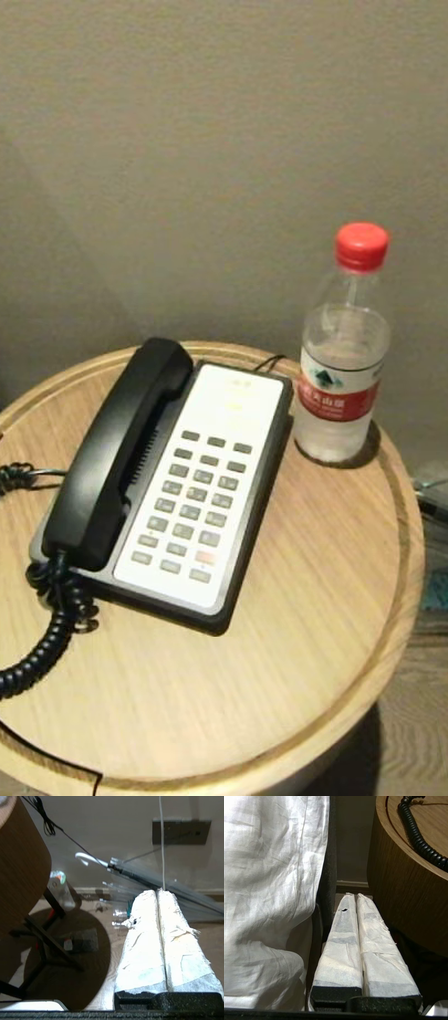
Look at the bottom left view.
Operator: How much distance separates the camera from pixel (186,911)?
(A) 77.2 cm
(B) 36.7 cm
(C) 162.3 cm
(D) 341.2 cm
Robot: A
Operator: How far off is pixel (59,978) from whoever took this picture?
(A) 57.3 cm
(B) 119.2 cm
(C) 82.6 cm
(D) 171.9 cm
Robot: C
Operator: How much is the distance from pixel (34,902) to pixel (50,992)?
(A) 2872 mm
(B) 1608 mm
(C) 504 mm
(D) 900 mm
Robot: C
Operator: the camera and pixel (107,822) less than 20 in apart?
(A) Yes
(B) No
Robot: B
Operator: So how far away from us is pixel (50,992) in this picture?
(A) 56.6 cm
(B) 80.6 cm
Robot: B
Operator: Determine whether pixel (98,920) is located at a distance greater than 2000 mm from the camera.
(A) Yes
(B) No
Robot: B
